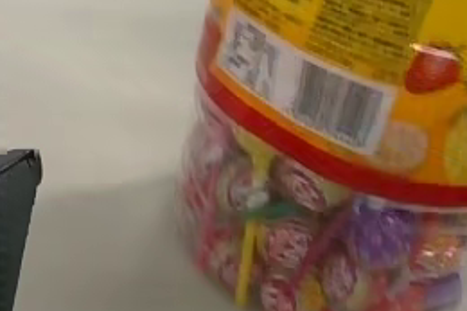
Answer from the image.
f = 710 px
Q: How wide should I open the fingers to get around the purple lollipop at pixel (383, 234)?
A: About 2.0 cm.
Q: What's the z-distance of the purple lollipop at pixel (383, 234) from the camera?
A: About 21.0 cm.
